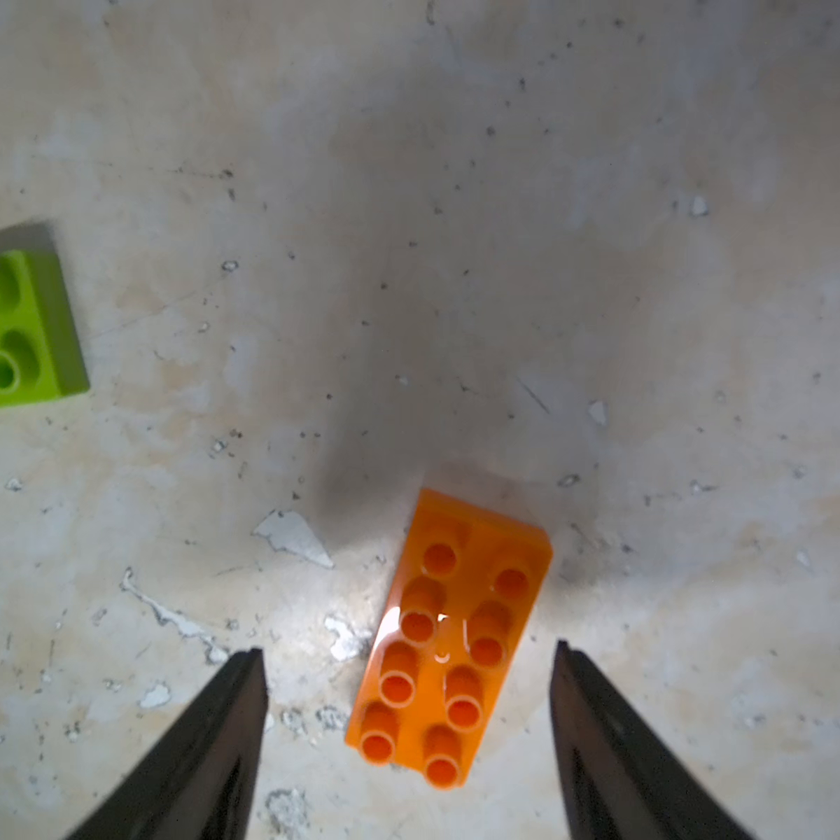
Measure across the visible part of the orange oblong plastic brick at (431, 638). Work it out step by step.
Actual size ~ 3.0 cm
Edges: (381, 621), (509, 665)
Size in the image = sqrt((509 - 381)**2 + (665 - 621)**2) = 135 px
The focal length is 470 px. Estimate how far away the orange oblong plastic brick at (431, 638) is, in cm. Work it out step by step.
Distance from the camera = focal length * actual size / size in the image = 470 * 3.0 / 135 = 10.4 cm
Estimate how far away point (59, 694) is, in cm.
13.5
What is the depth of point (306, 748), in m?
0.131
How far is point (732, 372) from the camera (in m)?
0.101
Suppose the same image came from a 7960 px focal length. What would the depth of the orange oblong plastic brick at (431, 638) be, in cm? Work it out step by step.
Distance from the camera = focal length * actual size / size in the image = 7960 * 3.0 / 135 = 176.9 cm
